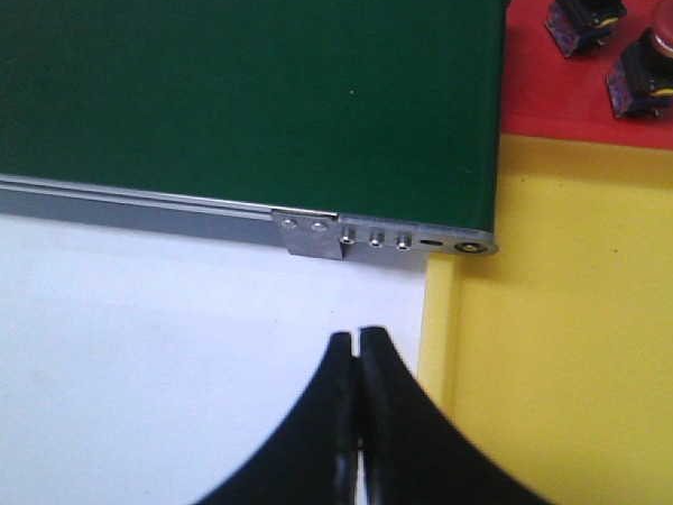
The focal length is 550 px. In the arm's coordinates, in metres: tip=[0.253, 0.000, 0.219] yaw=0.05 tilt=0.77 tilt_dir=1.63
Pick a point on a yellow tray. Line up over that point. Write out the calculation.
Yellow tray: pixel (593, 336)
Spot straight below the gripper: (372, 431)
Gap right in the image ≈ 0.126 m
Gap up in the image ≈ 0.048 m
Image right, in the arm's axes = (cos(yaw), sin(yaw)) = (cos(0.05), sin(0.05)) = (0.999, 0.050)
Image up, in the arm's axes = (-sin(yaw), cos(yaw)) = (-0.050, 0.999)
Move = gap right × image right + gap up × image up = 0.126 × (0.999, 0.050) + 0.048 × (-0.050, 0.999) = (0.123, 0.054) m
New position = tip + move = (0.253, 0.000) + (0.123, 0.054) = (0.376, 0.054) m
Length of the move = √(0.123² + 0.054²) = 0.134 m
Lined up before the move (within 0.02 m)? 0.134 ≥ 0.02, so no
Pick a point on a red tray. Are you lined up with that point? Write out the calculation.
Red tray: pixel (536, 91)
Spot straight below the gripper: (372, 431)
Gap right in the image ≈ 0.116 m
Gap up in the image ≈ 0.209 m
Image right, in the arm's axes = (cos(yaw), sin(yaw)) = (cos(0.05), sin(0.05)) = (0.999, 0.050)
Image up, in the arm's axes = (-sin(yaw), cos(yaw)) = (-0.050, 0.999)
Move = gap right × image right + gap up × image up = 0.116 × (0.999, 0.050) + 0.209 × (-0.050, 0.999) = (0.105, 0.215) m
New position = tip + move = (0.253, 0.000) + (0.105, 0.215) = (0.358, 0.215) m
Length of the move = √(0.105² + 0.215²) = 0.239 m
Lined up (within 0.02 m)? 0.239 ≥ 0.02, so no
